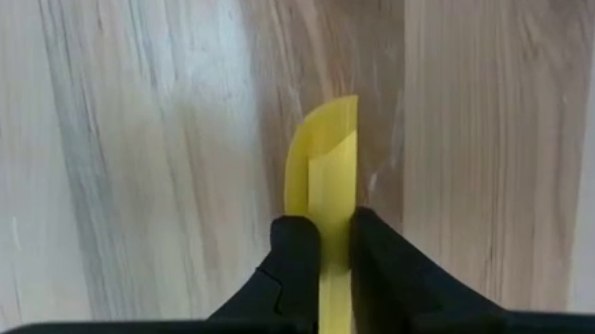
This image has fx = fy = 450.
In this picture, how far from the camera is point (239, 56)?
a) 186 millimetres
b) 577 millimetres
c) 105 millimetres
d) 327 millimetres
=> c
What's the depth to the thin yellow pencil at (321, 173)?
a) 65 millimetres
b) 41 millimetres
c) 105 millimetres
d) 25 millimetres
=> c
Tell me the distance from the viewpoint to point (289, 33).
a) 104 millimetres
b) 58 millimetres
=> a
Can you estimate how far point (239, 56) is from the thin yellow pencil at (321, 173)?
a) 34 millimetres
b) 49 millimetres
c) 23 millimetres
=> a
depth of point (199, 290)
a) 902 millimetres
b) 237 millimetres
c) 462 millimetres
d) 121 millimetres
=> d
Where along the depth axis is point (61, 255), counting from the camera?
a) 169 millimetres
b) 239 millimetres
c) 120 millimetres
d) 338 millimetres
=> c
